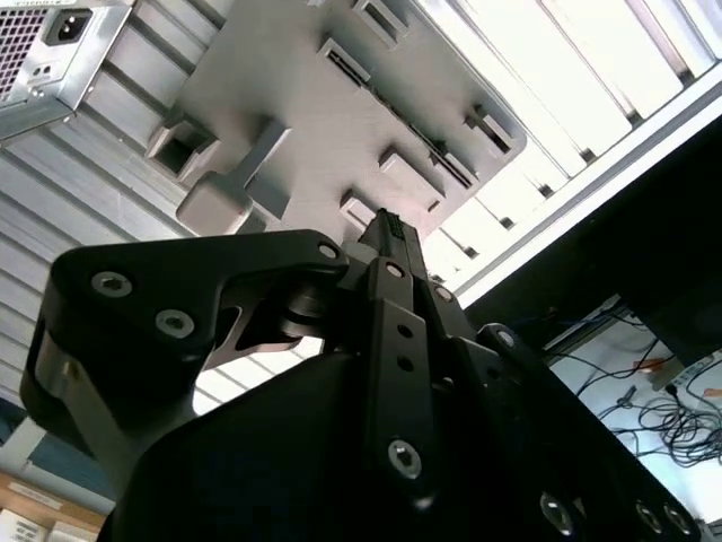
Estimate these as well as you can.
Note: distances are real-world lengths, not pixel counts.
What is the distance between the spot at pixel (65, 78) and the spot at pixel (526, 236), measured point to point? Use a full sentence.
The 3D distance between the spot at pixel (65, 78) and the spot at pixel (526, 236) comes to 375 millimetres.
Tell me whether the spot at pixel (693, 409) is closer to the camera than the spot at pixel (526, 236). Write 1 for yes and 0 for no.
0
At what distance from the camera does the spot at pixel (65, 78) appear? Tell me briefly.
The depth of the spot at pixel (65, 78) is 314 millimetres.
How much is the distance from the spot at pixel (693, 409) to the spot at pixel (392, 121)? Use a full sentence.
The spot at pixel (693, 409) and the spot at pixel (392, 121) are 1676 millimetres apart.
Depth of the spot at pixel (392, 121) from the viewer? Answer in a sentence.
The distance between the camera and the spot at pixel (392, 121) comes out to 329 millimetres.
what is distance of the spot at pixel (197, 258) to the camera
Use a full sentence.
In camera coordinates, the spot at pixel (197, 258) has a depth of 94 millimetres.
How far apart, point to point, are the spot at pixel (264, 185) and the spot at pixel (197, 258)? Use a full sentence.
As the crow flies, the spot at pixel (264, 185) to the spot at pixel (197, 258) is 267 millimetres.
